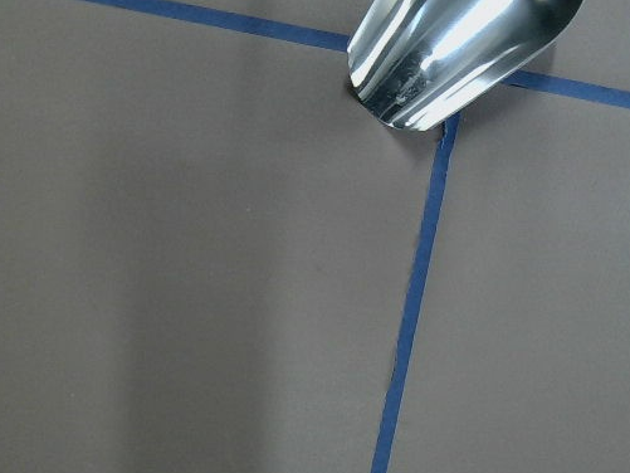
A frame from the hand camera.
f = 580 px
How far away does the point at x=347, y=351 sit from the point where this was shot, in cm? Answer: 36.7 centimeters
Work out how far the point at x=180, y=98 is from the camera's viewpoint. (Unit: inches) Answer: 14.4 inches
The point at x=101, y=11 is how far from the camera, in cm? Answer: 36.7 centimeters
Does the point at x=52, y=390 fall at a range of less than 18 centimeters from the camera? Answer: no
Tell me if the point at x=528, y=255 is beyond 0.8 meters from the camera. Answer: no
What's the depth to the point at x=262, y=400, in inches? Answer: 14.6 inches
